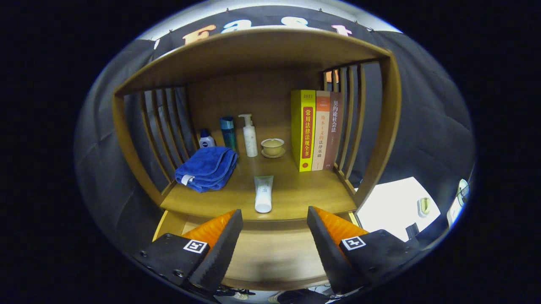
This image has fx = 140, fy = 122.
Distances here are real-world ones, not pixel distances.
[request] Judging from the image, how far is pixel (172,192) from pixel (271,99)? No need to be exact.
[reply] I get 20 inches.
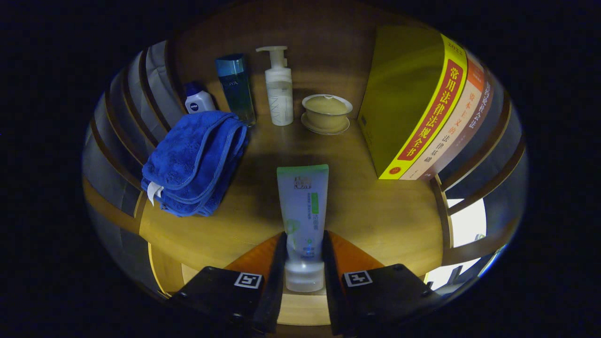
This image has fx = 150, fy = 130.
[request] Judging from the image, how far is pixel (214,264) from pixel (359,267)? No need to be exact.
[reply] I get 9 inches.
